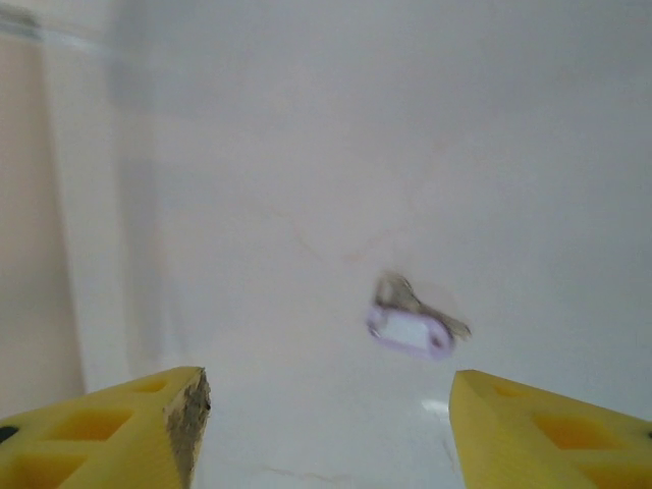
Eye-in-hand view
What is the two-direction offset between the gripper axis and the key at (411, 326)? right by 41 millimeters, down by 54 millimeters
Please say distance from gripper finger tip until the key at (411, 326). 114 millimeters
